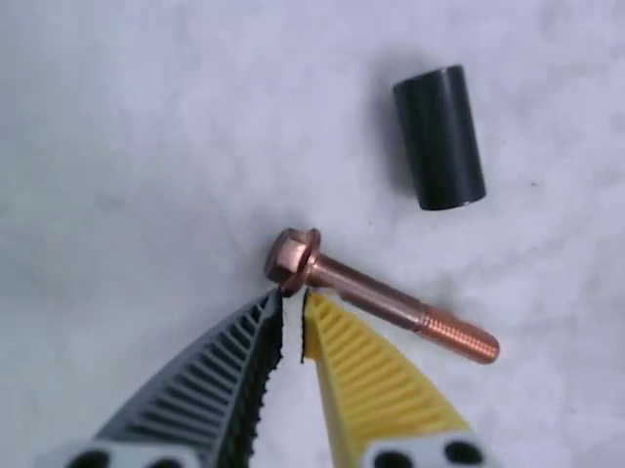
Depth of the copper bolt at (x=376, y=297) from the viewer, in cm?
approximately 13.0 cm
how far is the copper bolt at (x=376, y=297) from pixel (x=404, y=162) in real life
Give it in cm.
approximately 4.1 cm
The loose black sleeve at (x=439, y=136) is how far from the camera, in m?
approximately 0.116 m
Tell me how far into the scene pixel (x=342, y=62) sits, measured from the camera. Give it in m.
approximately 0.125 m
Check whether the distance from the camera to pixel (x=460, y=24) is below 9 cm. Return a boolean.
false
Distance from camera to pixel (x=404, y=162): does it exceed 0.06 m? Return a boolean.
true
